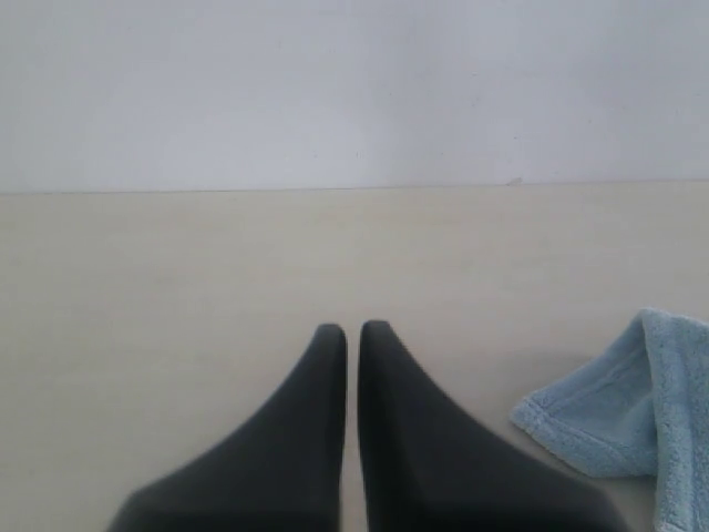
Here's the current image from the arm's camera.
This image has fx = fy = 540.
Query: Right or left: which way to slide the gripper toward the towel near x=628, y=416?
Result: right
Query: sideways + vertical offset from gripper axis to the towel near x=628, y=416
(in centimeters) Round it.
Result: right: 18; down: 17
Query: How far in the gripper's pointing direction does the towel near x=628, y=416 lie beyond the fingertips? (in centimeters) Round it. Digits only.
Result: 21
